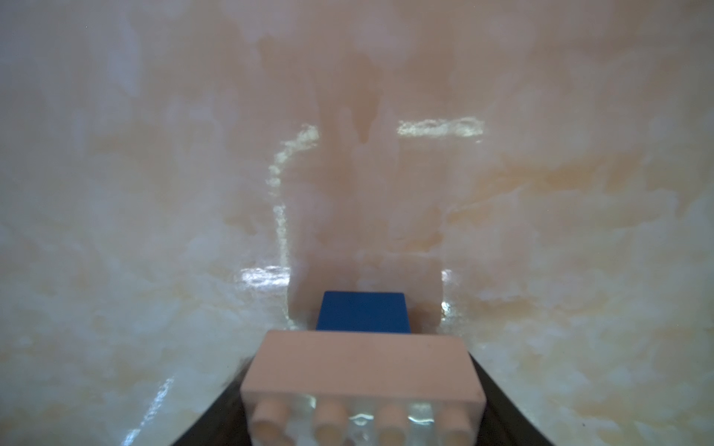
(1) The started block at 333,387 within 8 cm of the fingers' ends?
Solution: Yes.
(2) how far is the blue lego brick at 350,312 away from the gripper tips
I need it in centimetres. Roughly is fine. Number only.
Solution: 2
